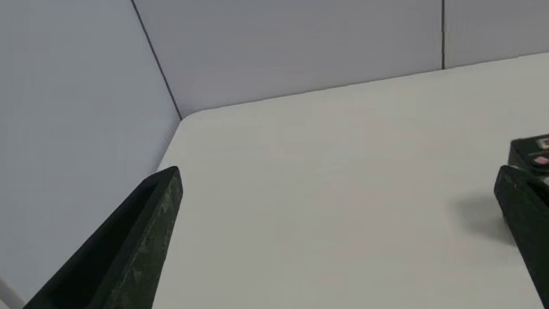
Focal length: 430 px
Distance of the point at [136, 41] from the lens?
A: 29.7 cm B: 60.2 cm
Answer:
B
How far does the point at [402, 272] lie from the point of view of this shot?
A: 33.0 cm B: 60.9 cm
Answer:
A
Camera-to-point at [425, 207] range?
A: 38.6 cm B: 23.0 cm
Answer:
A
